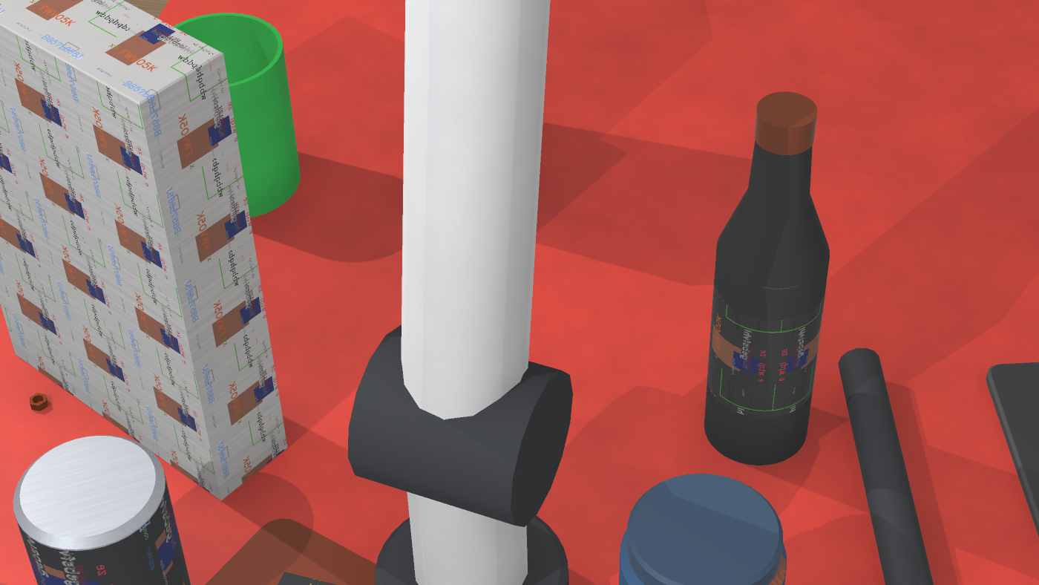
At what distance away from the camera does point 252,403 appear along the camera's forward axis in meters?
0.994

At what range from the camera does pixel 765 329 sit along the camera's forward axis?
0.950 meters

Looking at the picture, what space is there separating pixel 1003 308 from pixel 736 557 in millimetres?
368

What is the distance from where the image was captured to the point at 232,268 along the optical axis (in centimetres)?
92.8

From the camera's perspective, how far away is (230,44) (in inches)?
47.04

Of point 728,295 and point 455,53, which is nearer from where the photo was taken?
point 455,53

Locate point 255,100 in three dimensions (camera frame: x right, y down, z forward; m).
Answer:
(-0.168, -0.122, 1.137)

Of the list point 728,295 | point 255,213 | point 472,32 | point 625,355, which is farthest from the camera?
point 255,213

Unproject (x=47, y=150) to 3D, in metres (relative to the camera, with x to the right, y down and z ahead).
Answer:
(-0.241, -0.073, 0.913)

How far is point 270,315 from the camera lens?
1.124m

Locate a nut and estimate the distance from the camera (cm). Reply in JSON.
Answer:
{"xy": [38, 399], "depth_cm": 107.1}

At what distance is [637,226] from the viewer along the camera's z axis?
3.868 ft

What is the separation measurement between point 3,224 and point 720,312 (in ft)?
1.325

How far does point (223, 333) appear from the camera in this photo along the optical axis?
3.103 feet

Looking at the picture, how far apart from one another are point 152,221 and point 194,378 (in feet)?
0.345

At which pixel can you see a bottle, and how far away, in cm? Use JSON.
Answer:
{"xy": [768, 295], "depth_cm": 93.3}

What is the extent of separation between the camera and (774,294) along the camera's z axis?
36.70 inches

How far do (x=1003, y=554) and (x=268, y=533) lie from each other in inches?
15.88

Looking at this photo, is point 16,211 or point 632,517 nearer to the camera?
point 632,517
